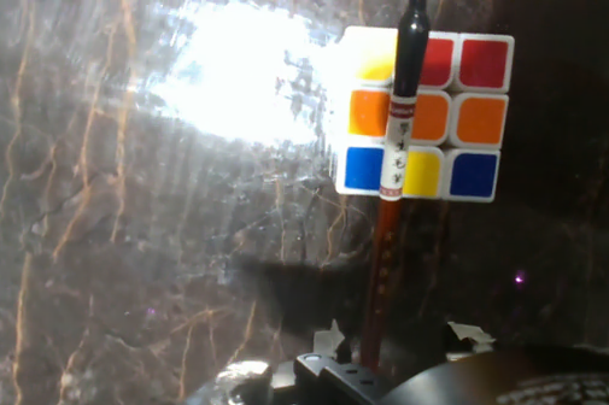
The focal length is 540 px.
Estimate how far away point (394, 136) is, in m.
0.170
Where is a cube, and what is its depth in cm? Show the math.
Pixel: (470, 164)
Edges: (444, 173), (496, 177)
Span in the image = √((496 − 444)² + (177 − 173)²) = 52 px
Real span ≈ 1.8 cm
Depth = focal length × real span / span in the image = 540 × 1.8 / 52 = 18.7 cm
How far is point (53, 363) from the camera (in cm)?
26.3
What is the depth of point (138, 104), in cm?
23.6
